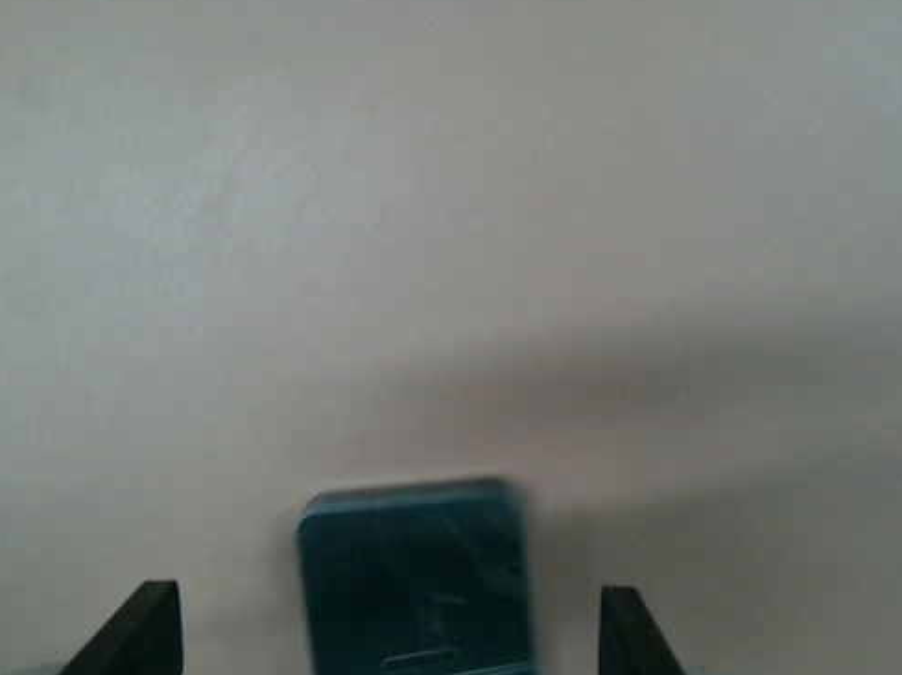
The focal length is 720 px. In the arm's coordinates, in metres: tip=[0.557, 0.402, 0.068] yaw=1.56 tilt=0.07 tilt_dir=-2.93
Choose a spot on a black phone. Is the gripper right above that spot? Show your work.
Black phone: at (421, 611)
Spot straight below the gripper: (410, 527)
Offset right in the picture: about 0.003 m
Offset up in the picture: about -0.027 m
Picture right, in the arm's axes = (cos(yaw), sin(yaw)) = (cos(1.56), sin(1.56)) = (0.011, 1.000)
Picture up, in the arm's axes = (-sin(yaw), cos(yaw)) = (-1.000, 0.011)
Move = offset right * picture right + offset up * picture up = 0.003 * (0.011, 1.000) + (-0.027) * (-1.000, 0.011) = (0.027, 0.003) m
Goal = tip + move = (0.557, 0.402) + (0.027, 0.003) = (0.584, 0.405) m
Distance to move = sqrt(0.027^2 + 0.003^2) = 0.027 m
Lined up (within 0.02 m)? 0.027 >= 0.02, so no
